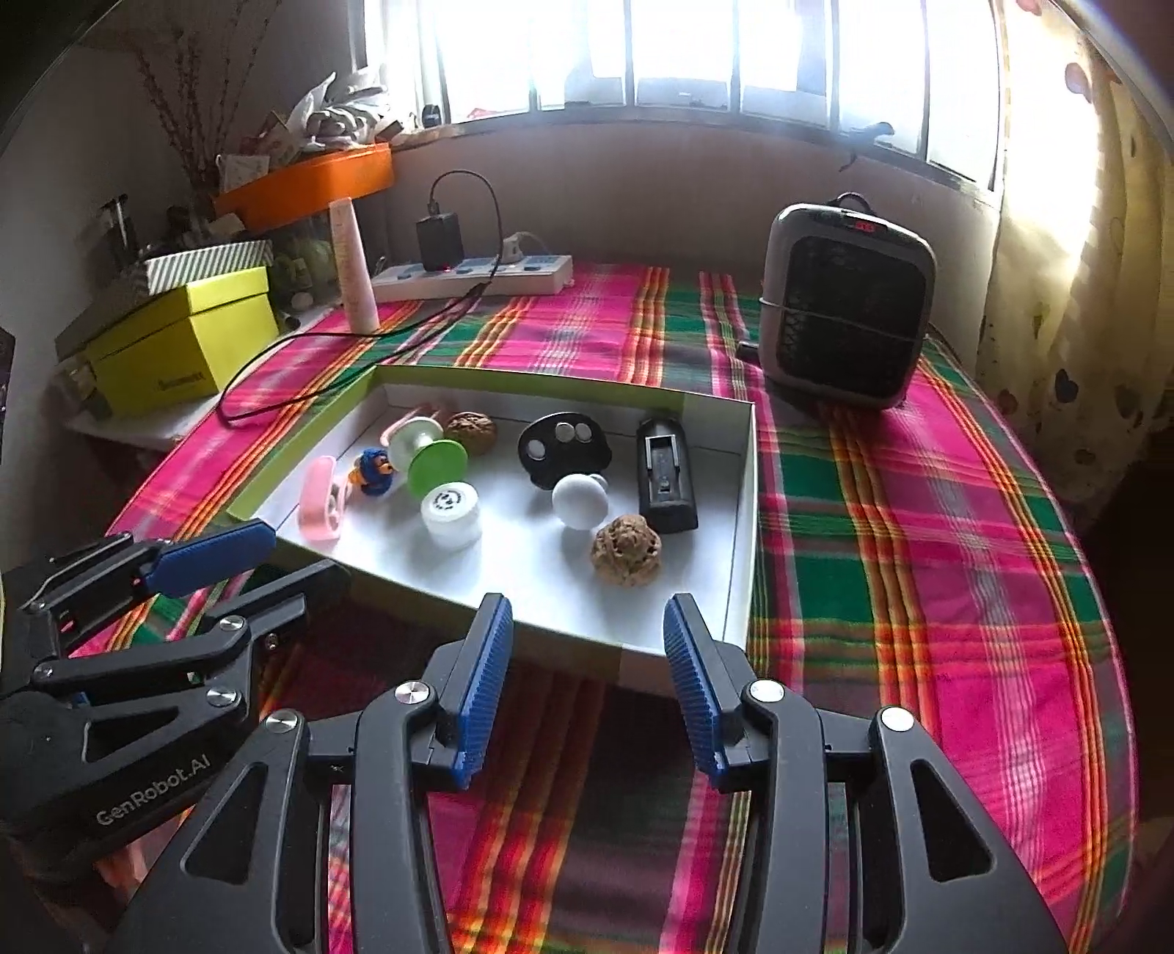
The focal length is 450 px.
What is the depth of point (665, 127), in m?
0.43
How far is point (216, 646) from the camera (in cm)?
7.5
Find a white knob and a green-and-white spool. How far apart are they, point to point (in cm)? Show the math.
White knob: at (578, 502), depth ≈ 19.6 cm
Green-and-white spool: at (428, 448), depth ≈ 20.4 cm
Gap in the image plane ≈ 7.5 cm
Depth gap = 20.4 − 19.6 = 0.8 cm
Straight-line distance = √(gap in the image plane² + depth gap²) = √(7.5² + 0.8²) = 7.5 cm
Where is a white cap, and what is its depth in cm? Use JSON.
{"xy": [451, 515], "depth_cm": 19.2}
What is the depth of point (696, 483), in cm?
22.6
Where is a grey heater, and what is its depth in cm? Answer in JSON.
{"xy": [848, 295], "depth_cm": 22.4}
